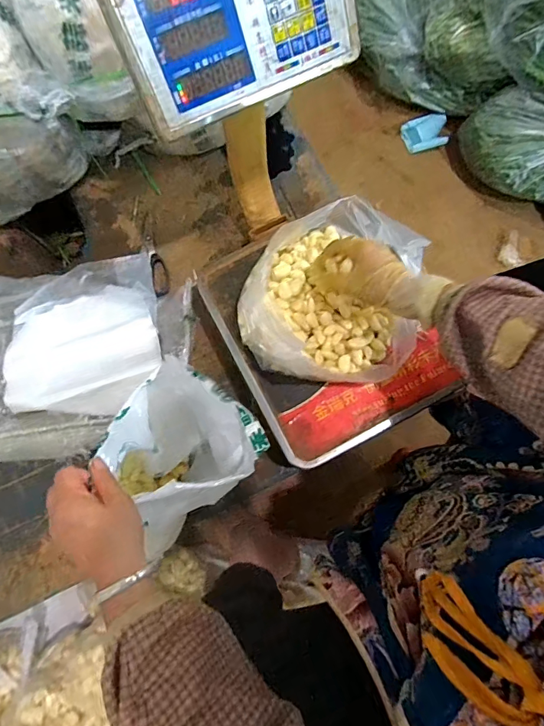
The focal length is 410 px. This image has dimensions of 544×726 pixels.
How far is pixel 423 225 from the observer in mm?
903

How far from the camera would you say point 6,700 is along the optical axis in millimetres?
642

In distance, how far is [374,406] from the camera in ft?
1.866

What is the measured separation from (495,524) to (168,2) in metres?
0.595

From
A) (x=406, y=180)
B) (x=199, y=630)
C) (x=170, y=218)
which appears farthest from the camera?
(x=406, y=180)

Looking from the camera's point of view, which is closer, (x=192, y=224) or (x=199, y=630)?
(x=199, y=630)

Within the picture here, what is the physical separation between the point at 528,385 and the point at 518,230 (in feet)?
2.305

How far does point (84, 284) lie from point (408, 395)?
0.550 m

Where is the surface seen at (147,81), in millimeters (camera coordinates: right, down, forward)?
(-121, -274, 401)

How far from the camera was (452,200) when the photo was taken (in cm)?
89.7

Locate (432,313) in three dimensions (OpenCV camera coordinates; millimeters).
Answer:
(165, -51, 427)

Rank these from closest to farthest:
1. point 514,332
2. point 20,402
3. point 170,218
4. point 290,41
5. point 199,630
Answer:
1. point 199,630
2. point 514,332
3. point 290,41
4. point 20,402
5. point 170,218

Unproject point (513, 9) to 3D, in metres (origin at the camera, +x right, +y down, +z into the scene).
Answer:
(0.427, -0.624, 0.730)

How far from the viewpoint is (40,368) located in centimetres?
62.9

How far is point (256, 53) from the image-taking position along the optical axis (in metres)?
0.423

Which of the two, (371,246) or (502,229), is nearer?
(371,246)

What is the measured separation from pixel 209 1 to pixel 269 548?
2.312ft

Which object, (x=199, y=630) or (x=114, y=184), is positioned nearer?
(x=199, y=630)

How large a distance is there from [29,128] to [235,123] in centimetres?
28.6

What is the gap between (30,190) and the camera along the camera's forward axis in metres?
0.696

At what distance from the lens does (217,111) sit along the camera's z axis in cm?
44.3

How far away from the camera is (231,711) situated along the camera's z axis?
29.8 centimetres

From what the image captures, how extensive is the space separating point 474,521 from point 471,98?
0.900m
